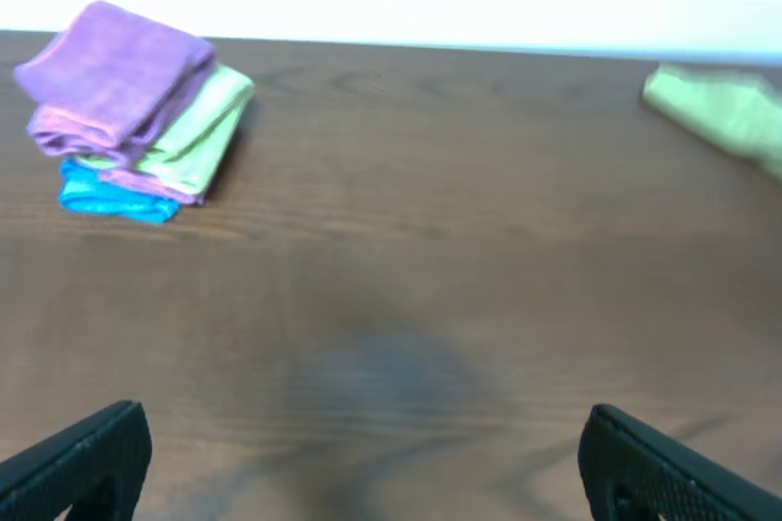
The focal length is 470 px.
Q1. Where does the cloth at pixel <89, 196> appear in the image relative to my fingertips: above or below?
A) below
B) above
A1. B

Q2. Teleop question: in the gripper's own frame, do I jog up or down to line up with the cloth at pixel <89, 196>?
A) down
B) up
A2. A

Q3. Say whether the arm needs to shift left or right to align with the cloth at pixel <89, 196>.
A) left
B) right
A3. A

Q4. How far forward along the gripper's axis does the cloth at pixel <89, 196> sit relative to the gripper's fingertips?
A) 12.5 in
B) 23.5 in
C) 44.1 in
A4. A

